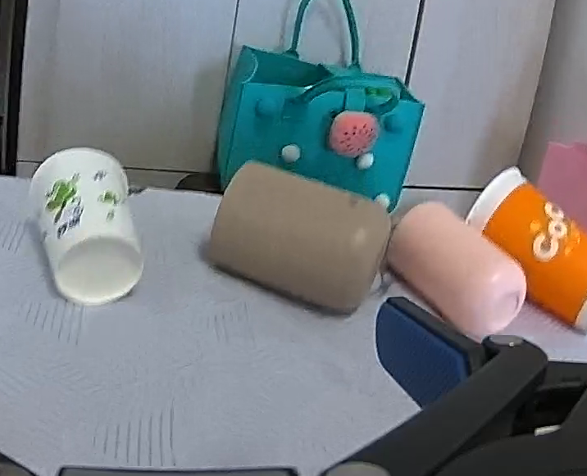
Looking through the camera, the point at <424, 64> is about 1118 mm away.
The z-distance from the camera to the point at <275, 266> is 389 mm.
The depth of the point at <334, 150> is 880 mm.
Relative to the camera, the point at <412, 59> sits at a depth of 1105 mm.
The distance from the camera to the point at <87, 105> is 946 mm.
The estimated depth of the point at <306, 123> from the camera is 866 mm.
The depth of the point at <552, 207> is 469 mm.
